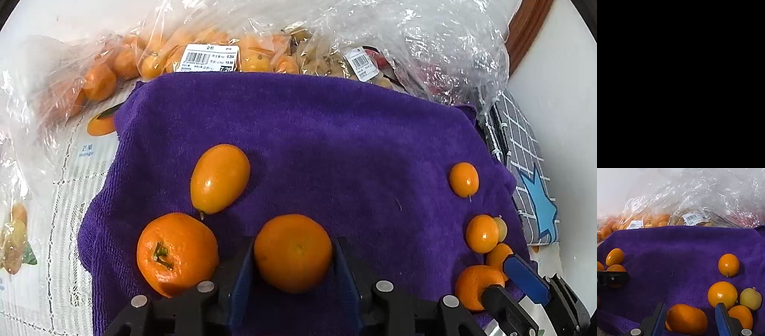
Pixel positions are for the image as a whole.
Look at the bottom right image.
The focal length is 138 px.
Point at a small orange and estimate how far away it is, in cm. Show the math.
Position in the image: (728, 264)
Edges: (729, 253), (729, 276)
Size in pixels = 276 - 253 = 23 px
Real size: about 3.3 cm
Distance = focal length * real size / size in pixels = 138 * 3.3 / 23 = 19.8 cm
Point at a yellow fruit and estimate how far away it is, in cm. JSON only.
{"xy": [751, 298], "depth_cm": 14.2}
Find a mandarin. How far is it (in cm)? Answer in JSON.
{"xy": [686, 319], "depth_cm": 11.8}
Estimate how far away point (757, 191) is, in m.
0.22
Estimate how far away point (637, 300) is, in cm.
18.3
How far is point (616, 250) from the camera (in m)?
0.24
